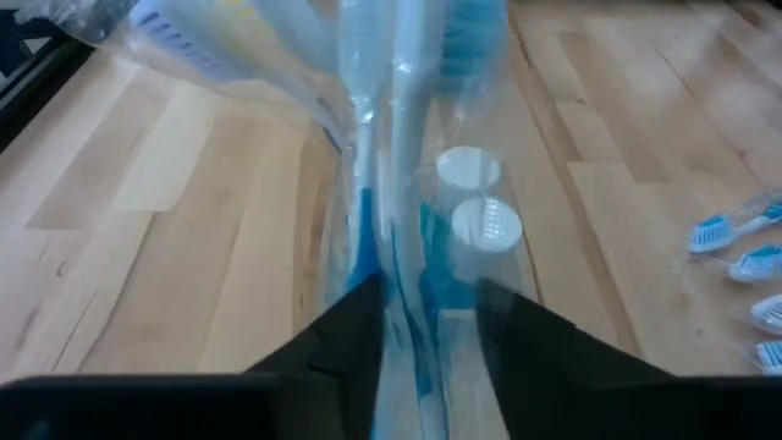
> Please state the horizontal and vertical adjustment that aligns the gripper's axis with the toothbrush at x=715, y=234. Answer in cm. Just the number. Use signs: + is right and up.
(18.8, -3.3)
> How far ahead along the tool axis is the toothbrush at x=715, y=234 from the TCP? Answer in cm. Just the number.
13.0
